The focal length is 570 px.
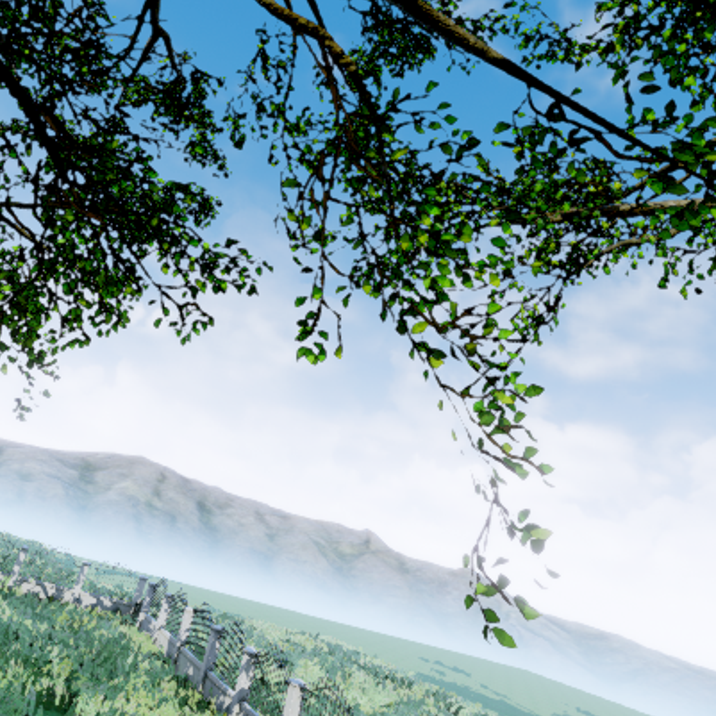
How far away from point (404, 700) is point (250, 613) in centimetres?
2713

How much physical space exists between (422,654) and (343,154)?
61801mm

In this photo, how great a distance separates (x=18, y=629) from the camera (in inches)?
830

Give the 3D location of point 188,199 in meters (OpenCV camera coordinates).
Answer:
(-3.35, -3.15, 10.53)

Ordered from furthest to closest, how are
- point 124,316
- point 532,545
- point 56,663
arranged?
point 56,663, point 124,316, point 532,545

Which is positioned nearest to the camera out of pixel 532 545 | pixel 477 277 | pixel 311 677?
pixel 532 545

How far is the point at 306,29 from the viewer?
613cm

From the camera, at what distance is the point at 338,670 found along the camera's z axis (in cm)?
3316

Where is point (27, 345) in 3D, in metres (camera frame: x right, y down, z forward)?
(-6.94, -0.29, 11.15)

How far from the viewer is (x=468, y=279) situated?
7458 millimetres

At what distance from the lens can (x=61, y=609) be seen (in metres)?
27.3

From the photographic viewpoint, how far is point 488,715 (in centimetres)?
3657

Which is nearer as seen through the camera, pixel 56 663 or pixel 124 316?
pixel 124 316

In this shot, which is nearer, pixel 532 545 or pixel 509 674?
pixel 532 545

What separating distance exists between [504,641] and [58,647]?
21.1 meters

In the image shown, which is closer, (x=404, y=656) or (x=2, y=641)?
(x=2, y=641)

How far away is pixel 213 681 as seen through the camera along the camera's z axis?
20459 mm

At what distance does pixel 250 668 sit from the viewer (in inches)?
742

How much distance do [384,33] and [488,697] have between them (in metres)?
47.6

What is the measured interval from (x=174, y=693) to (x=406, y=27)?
23.2 metres

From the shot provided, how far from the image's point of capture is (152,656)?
79.5 feet

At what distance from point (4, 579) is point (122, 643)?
7876 millimetres

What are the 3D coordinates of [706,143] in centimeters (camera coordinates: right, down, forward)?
(401, -258, 706)
